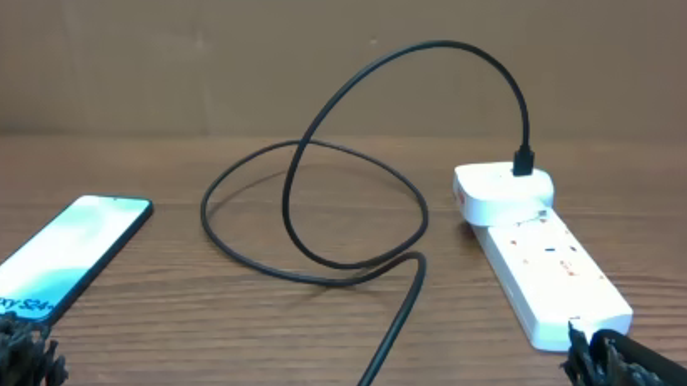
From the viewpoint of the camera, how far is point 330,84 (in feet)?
1.991

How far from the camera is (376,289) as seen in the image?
0.395 metres

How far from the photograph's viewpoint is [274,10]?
1.862ft

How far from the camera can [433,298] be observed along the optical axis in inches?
15.18

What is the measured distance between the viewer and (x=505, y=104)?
61.2 cm

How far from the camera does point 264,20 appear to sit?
1.880ft

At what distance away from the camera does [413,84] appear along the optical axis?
1.978 ft

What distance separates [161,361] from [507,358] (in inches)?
8.29

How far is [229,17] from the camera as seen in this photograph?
57.2 centimetres

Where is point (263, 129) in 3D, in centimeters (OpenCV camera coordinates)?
(-9.5, -7.6, 63.6)

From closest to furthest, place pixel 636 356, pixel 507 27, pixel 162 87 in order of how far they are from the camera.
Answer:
pixel 636 356
pixel 507 27
pixel 162 87

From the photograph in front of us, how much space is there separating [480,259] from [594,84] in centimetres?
29.7

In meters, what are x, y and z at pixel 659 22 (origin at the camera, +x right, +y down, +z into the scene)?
(0.328, -0.178, 0.563)

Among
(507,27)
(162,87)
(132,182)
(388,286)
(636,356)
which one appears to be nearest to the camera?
(636,356)

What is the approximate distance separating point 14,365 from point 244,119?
56.4 centimetres

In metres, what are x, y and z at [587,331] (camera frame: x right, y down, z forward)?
(0.144, 0.081, 0.332)

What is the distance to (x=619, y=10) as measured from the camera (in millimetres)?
558

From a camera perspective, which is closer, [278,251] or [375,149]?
[278,251]

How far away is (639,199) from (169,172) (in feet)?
1.480

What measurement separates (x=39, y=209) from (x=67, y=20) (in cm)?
22.7

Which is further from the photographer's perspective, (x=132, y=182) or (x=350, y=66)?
(x=350, y=66)

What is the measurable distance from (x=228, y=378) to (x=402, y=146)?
0.352m

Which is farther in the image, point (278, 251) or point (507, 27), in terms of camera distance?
point (507, 27)
